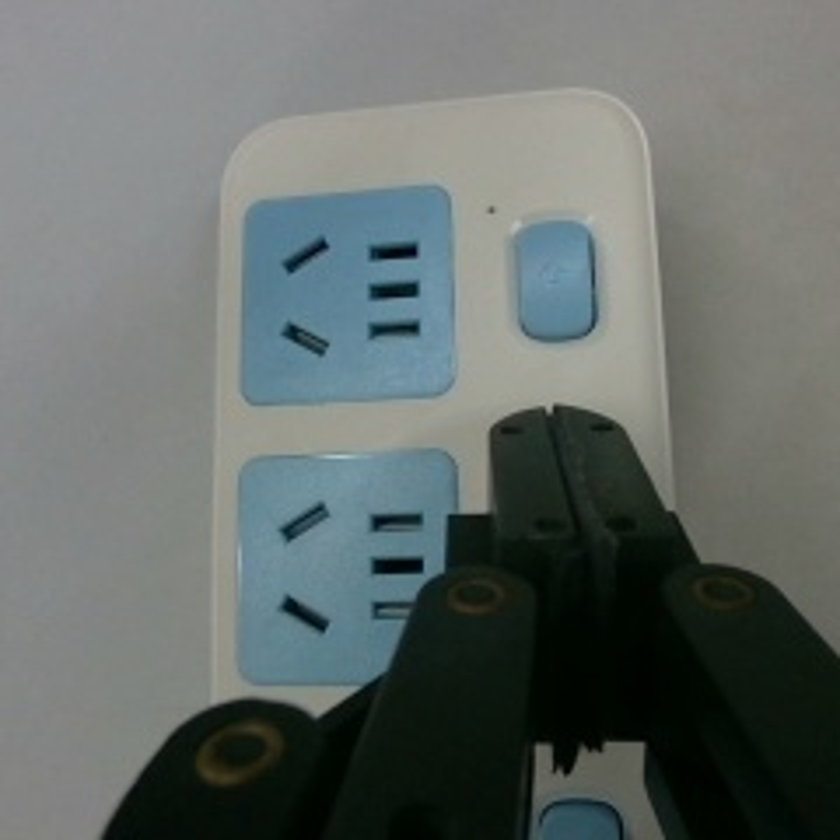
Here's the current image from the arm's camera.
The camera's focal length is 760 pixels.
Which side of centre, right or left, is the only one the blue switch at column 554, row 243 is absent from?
left
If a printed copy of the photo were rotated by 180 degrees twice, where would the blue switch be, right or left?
right
